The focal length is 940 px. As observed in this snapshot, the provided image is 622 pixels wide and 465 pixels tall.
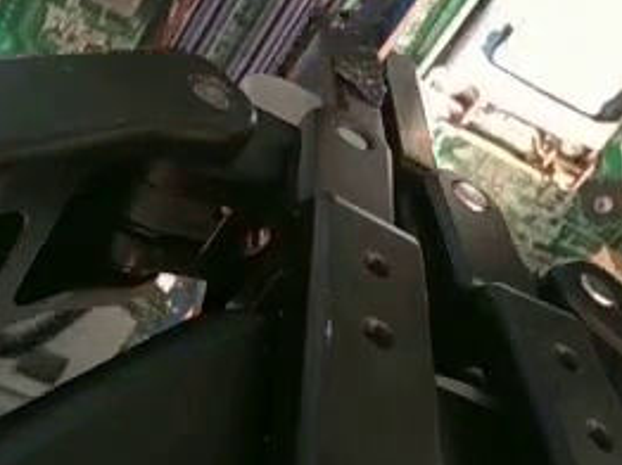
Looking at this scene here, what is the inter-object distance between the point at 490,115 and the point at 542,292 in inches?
4.50

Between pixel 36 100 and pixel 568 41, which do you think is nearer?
pixel 36 100

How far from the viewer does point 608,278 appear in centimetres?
12.2

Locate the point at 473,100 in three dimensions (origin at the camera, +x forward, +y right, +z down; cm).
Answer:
(22.1, 3.9, -3.1)

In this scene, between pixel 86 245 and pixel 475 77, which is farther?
pixel 475 77

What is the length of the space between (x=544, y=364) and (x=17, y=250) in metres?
0.053

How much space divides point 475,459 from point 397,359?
1.2 centimetres

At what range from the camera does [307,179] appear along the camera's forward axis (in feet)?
0.360

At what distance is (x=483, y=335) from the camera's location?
99 mm

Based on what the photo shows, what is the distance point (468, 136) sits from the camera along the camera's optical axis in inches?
9.00

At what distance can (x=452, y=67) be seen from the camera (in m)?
0.215

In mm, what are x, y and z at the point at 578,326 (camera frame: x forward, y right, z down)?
(103, 29, 10)

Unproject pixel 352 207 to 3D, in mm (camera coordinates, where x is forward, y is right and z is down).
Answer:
(104, 5, -3)

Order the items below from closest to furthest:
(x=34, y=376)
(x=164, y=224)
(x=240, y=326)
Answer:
(x=240, y=326) < (x=164, y=224) < (x=34, y=376)

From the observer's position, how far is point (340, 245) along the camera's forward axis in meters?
0.095

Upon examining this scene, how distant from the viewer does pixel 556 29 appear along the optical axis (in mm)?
208

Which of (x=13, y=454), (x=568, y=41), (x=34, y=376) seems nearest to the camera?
(x=13, y=454)

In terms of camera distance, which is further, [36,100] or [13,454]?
[36,100]

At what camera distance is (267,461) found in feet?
0.243

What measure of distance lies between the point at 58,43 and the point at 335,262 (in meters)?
0.147

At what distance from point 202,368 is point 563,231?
0.607 ft

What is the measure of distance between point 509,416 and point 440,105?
143 mm

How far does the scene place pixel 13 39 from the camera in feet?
0.709
